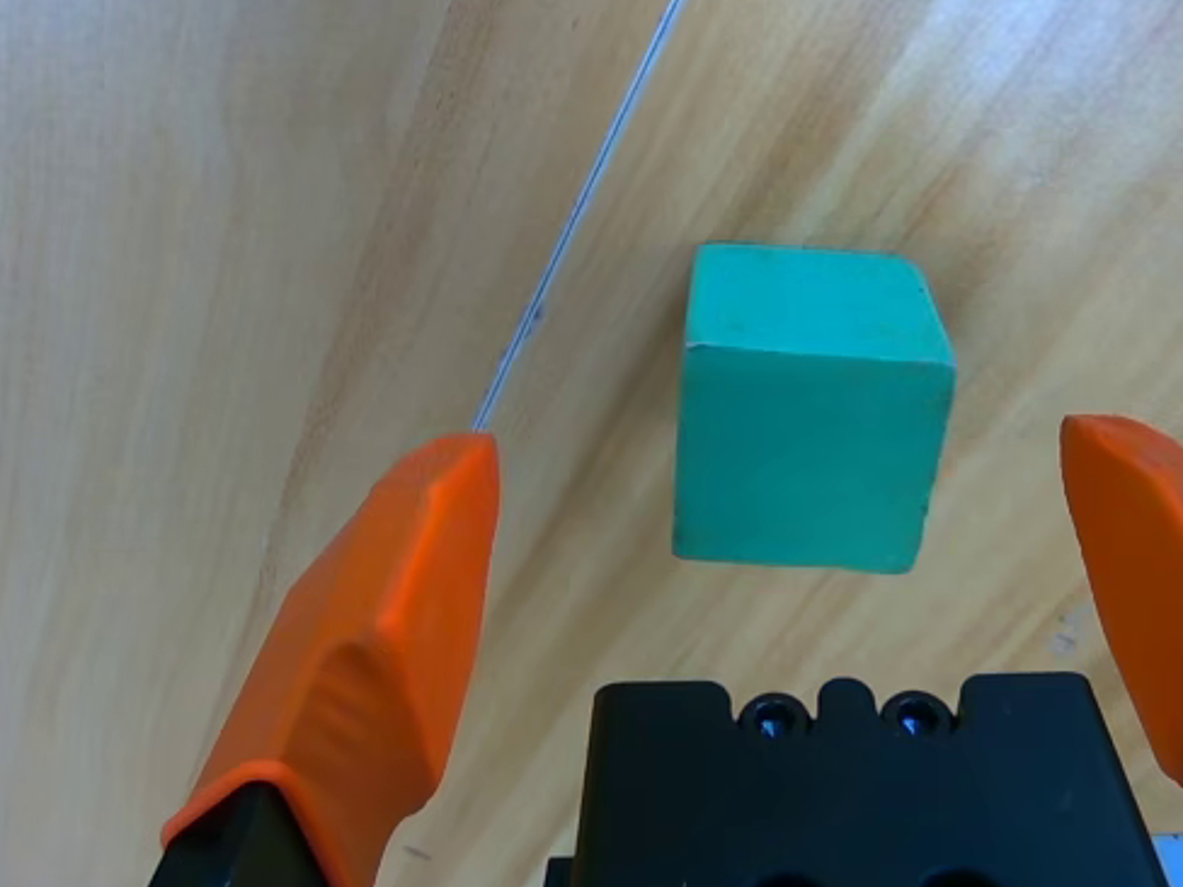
Ignore everything else; how wide is the green cube at pixel column 818, row 364?
Answer:
0.039 m
Estimate how far from the lens the green cube at pixel column 818, row 364 is.
Answer:
0.139 m
